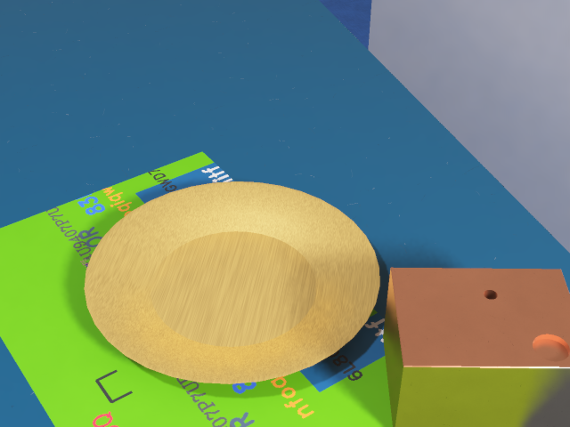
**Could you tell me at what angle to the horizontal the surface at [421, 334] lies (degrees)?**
0 deg

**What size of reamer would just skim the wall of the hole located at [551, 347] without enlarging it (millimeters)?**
23 mm

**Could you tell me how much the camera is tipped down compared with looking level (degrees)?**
39 deg

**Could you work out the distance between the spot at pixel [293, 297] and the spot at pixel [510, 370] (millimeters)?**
194 mm

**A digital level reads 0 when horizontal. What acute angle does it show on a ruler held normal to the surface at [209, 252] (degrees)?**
90 deg

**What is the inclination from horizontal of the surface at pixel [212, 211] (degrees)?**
20 deg

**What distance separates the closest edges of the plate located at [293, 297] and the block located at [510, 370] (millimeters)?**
11 mm

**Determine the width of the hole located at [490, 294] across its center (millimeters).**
9 mm

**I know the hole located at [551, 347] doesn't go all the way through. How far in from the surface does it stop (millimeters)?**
4 mm

